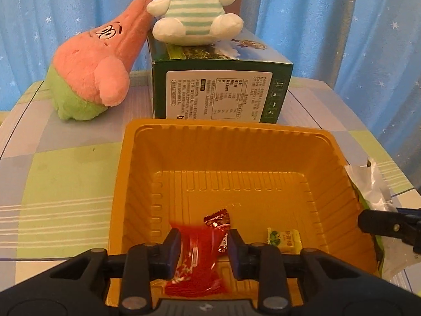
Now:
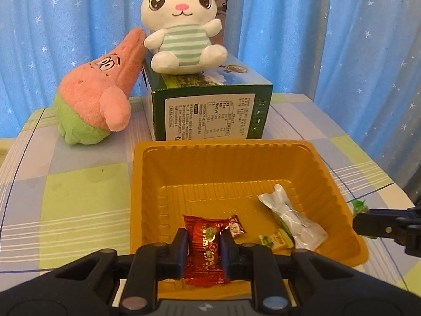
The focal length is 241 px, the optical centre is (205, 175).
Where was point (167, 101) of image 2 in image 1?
[169, 73]
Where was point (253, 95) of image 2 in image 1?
[269, 74]
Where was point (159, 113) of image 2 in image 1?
[160, 88]
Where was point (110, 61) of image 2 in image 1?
[111, 30]
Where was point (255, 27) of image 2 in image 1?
[276, 5]
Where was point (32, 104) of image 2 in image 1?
[35, 76]
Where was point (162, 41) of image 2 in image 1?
[168, 6]
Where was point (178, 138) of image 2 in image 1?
[181, 117]
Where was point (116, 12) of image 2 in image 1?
out of view
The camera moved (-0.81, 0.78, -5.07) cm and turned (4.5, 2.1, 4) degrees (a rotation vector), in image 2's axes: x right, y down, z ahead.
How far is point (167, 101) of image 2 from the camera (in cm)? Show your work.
In image 1: (169, 73)
Lens distortion: too large to triangulate
Estimated depth ~ 34.0 cm
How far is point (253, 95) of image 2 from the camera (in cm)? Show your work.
In image 1: (269, 74)
Lens distortion: too large to triangulate
Estimated depth ~ 37.9 cm
